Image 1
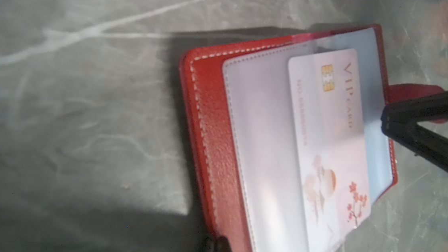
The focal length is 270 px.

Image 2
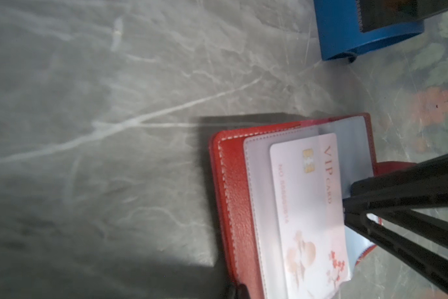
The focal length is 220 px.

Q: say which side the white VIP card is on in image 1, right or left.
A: right
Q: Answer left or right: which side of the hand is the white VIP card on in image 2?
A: right
